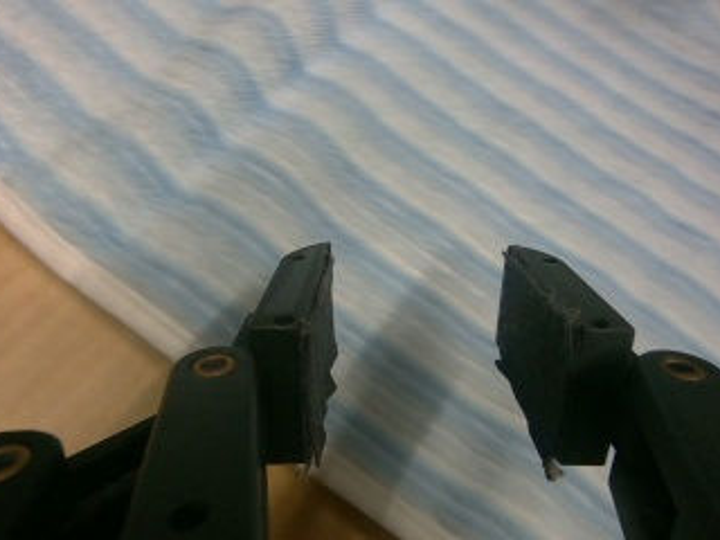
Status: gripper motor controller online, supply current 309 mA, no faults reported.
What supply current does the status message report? 309 mA
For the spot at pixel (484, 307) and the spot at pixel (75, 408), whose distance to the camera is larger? spot at pixel (484, 307)
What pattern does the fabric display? Stripes
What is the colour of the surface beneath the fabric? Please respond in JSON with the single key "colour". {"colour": "light brown"}
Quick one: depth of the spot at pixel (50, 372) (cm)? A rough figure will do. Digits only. 11
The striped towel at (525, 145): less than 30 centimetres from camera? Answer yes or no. yes
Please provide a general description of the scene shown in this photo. A robotic gripper with two dark, open jaws is positioned above a piece of blue and white fabric. The fabric lies on a light brown, wood-toned surface, which is visible at the lower left. Nothing is held between the jaws.
